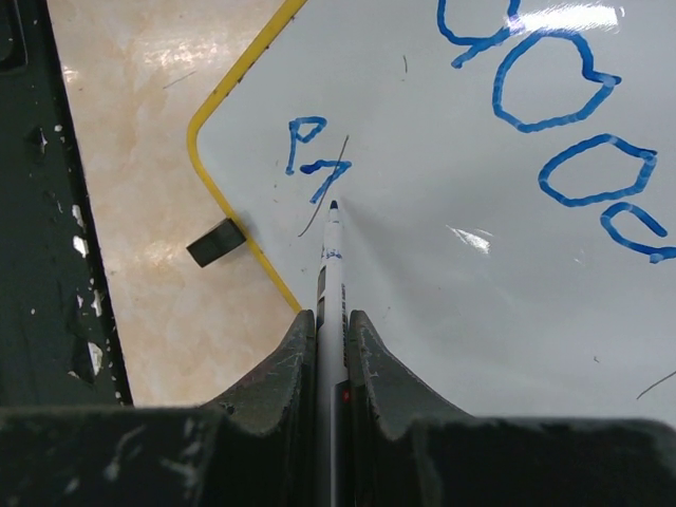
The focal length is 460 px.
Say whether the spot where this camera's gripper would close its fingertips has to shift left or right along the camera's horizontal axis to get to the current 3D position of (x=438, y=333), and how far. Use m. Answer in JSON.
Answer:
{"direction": "right", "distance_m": 0.043}

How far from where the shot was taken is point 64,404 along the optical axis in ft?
0.81

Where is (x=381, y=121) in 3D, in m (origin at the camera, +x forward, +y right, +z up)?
(0.163, 0.016, 0.047)

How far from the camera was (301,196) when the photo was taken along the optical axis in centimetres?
19.8

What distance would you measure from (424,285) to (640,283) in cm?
7.5

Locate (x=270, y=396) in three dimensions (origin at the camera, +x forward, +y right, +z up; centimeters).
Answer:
(7.7, -1.1, -2.4)

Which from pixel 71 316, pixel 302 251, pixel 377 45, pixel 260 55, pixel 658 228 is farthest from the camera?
pixel 71 316

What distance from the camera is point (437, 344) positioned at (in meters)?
0.20

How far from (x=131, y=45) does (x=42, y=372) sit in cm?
18.2

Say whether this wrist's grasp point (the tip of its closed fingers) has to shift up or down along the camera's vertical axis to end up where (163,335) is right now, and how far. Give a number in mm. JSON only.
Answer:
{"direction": "down", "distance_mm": 24}

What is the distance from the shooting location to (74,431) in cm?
3.2

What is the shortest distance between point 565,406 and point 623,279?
2.36 inches

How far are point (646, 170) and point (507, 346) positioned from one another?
0.265 ft

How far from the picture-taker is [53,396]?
0.807ft

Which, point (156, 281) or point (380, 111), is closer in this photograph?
point (380, 111)

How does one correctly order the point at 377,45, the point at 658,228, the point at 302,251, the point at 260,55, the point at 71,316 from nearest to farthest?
the point at 658,228 < the point at 377,45 < the point at 260,55 < the point at 302,251 < the point at 71,316

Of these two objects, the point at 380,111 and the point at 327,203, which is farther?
the point at 327,203

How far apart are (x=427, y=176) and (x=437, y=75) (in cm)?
3.4

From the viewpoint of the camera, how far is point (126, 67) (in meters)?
0.25

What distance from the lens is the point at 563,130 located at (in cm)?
13.4

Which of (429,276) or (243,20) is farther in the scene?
(243,20)

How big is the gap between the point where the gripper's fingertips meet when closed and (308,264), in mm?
69

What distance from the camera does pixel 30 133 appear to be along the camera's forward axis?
243 mm

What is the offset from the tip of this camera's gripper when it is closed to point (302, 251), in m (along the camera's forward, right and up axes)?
(0.064, -0.016, 0.022)

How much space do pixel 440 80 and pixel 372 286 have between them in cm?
9.0

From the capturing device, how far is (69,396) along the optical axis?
247 millimetres

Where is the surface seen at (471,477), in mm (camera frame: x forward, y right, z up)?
(30, 9, -15)
